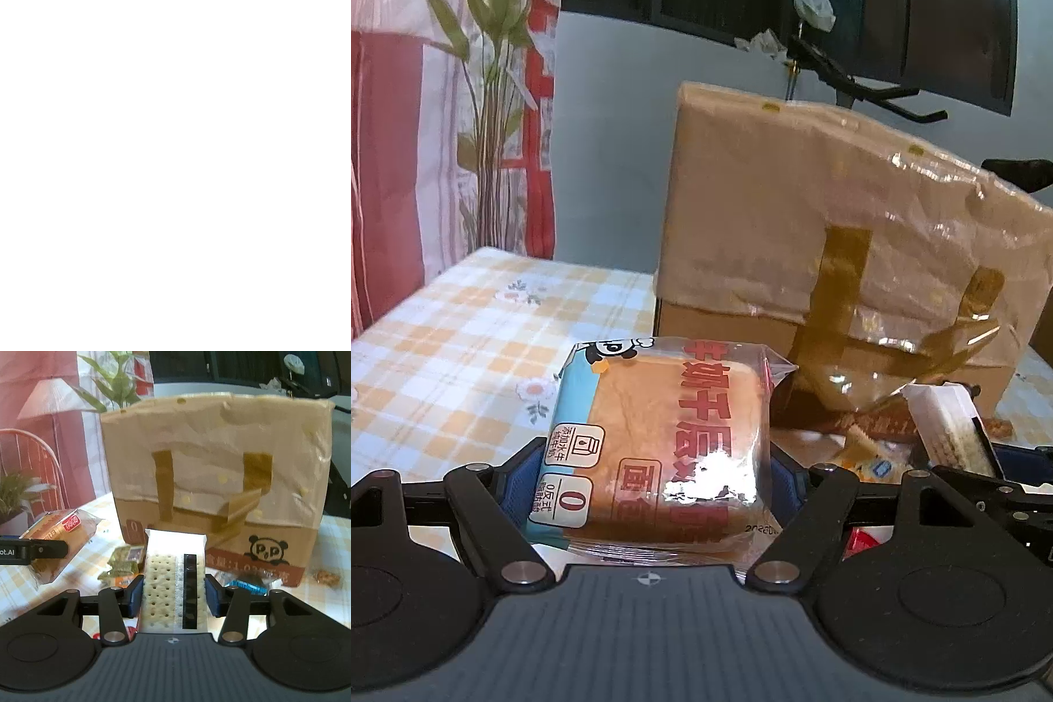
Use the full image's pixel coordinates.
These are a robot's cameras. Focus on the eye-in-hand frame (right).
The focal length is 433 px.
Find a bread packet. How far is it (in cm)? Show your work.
Location: (660, 443)
Endpoints: (549, 435), (769, 464)
Size in the image = sqrt((769 - 549)^2 + (464 - 435)^2) = 222 px
Physical size: about 6.9 cm
Depth = focal length * physical size / size in the image = 433 * 6.9 / 222 = 13.5 cm
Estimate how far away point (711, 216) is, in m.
0.240
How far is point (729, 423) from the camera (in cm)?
13.4
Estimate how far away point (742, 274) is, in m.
0.254
